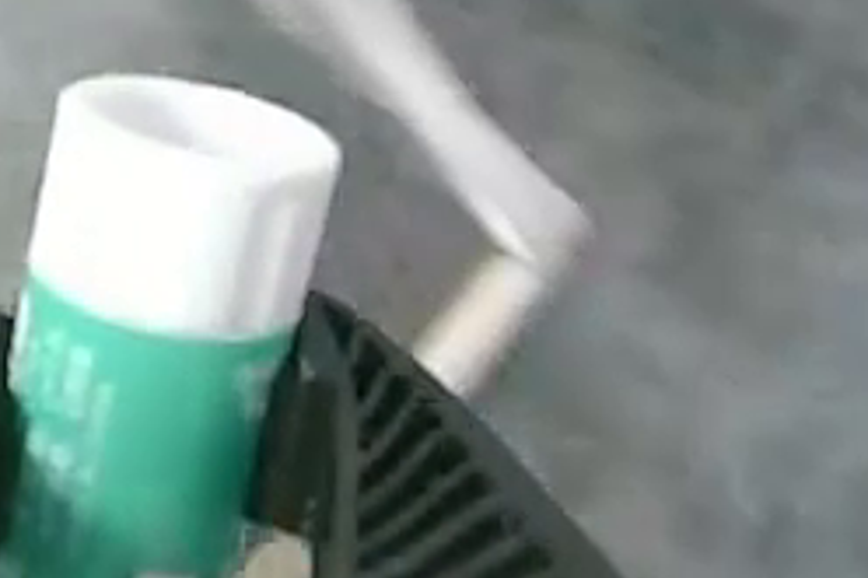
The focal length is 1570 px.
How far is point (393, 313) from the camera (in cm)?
29.5
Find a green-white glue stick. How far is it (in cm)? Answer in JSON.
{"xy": [113, 481], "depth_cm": 12.0}
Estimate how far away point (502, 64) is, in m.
0.316
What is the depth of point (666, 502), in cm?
27.0
